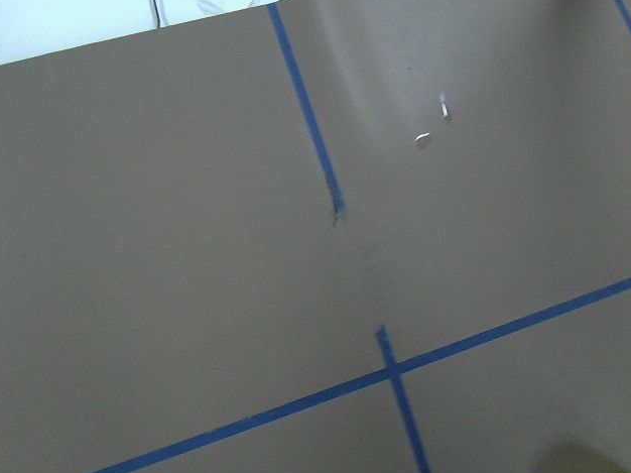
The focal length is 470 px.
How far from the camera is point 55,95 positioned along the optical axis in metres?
0.44

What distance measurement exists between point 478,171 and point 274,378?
286 mm

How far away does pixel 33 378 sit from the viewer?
376 millimetres

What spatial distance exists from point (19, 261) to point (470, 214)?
0.41 meters

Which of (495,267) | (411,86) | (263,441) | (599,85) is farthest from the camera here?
(599,85)

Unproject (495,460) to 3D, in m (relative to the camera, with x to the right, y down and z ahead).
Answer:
(0.158, 0.197, 0.410)

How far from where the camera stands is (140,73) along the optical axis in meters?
0.46

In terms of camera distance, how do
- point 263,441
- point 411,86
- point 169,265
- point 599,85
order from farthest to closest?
1. point 599,85
2. point 411,86
3. point 169,265
4. point 263,441

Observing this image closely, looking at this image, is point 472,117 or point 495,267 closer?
point 495,267

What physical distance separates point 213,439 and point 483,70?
45.6cm

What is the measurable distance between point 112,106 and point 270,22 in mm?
182

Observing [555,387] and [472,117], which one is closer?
[555,387]

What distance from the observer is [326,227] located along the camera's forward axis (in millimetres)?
443

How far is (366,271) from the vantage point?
0.44 meters

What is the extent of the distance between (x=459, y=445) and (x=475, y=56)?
0.40 metres

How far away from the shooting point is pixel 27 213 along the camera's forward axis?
1.343ft

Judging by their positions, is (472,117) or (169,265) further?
(472,117)

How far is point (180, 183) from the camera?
1.427ft

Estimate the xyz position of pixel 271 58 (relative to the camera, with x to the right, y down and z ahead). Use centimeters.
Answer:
(-4.5, -18.1, 48.0)

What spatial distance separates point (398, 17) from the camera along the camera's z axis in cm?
51.4

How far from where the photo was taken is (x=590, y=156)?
0.50 metres

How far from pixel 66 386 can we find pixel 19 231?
139mm

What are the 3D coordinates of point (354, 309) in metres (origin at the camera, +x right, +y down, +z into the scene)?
(0.035, 0.066, 0.427)
